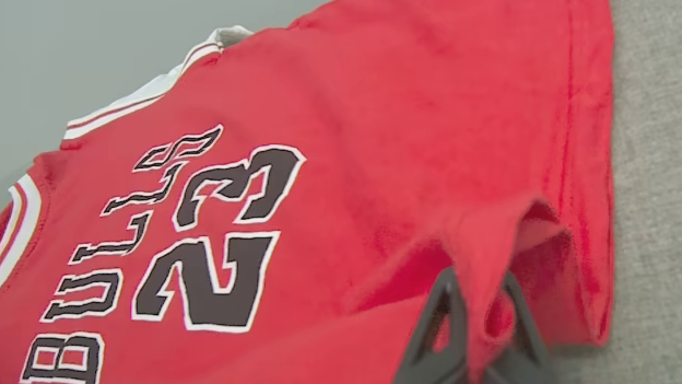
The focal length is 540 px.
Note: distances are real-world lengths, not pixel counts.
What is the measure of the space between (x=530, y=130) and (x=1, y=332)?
0.287 metres

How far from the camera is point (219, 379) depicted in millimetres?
181

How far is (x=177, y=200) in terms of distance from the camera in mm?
289

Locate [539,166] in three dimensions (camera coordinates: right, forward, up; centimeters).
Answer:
(6.2, 16.3, 0.9)

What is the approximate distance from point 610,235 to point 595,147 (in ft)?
0.106

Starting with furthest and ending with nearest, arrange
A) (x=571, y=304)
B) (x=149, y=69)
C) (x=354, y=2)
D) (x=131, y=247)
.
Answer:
(x=149, y=69), (x=354, y=2), (x=131, y=247), (x=571, y=304)

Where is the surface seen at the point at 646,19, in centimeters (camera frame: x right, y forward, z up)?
(11.0, 18.2, 6.5)

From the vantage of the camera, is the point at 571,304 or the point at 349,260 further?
the point at 349,260

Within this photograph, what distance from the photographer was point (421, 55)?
0.790ft

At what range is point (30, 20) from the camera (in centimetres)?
80.7

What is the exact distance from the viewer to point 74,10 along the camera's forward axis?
0.784m

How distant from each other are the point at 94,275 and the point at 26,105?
748mm

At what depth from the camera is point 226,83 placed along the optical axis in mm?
356

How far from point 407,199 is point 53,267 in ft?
0.752

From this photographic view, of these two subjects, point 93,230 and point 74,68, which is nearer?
point 93,230

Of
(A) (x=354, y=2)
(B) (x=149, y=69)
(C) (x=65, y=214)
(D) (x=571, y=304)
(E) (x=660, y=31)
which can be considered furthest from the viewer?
(B) (x=149, y=69)

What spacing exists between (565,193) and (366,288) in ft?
0.227

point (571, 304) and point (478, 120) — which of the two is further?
point (478, 120)

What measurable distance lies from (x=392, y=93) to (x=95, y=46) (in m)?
0.692

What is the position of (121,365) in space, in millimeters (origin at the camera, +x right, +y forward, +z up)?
(-87, 236, -71)

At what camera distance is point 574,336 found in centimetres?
12.6

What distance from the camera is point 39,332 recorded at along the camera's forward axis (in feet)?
0.953

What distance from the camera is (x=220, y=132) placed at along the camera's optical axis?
312 mm
